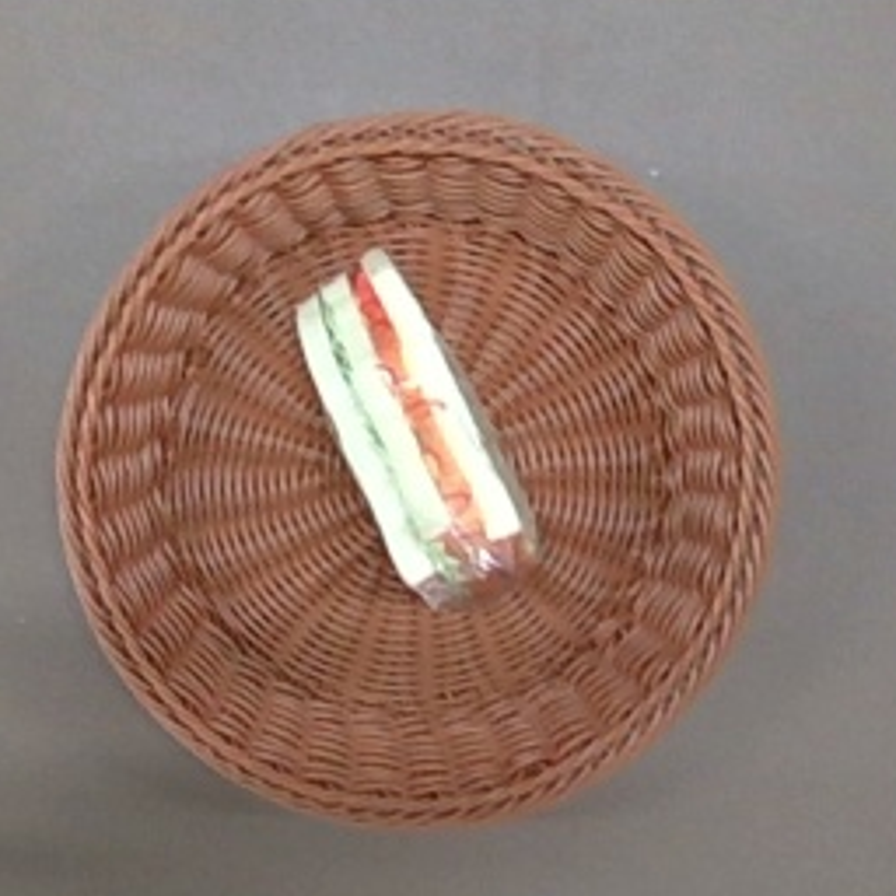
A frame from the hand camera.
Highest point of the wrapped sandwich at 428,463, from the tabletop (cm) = 12.9
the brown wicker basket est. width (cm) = 28.9
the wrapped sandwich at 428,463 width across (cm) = 5.2
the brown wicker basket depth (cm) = 60.2
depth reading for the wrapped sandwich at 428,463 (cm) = 49.6
